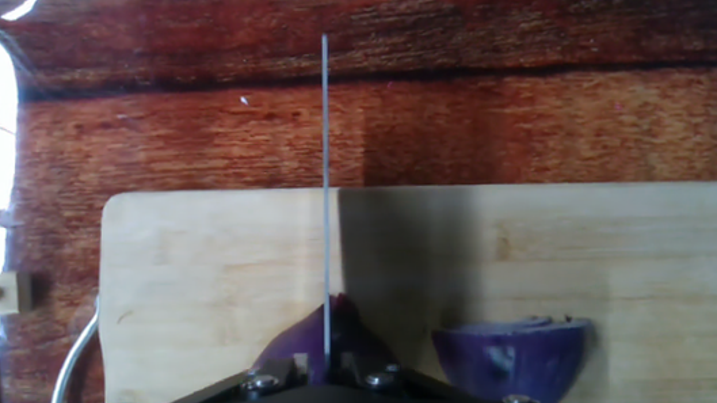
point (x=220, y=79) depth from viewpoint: 13.2 inches
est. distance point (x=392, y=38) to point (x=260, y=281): 6.0 inches
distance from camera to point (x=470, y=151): 13.2 inches
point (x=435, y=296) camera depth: 12.2 inches
